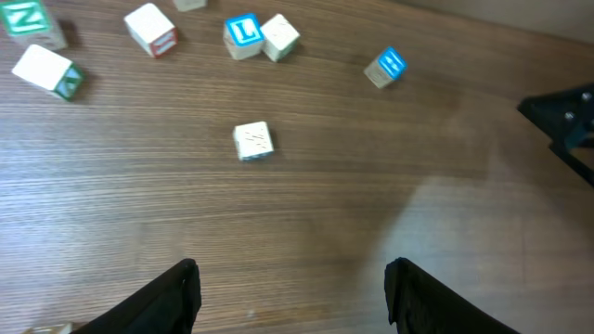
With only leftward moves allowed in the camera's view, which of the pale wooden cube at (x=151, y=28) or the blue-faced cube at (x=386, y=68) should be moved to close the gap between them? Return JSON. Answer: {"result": "the blue-faced cube"}
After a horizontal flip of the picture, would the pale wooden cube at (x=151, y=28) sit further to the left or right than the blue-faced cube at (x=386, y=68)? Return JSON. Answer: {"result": "right"}
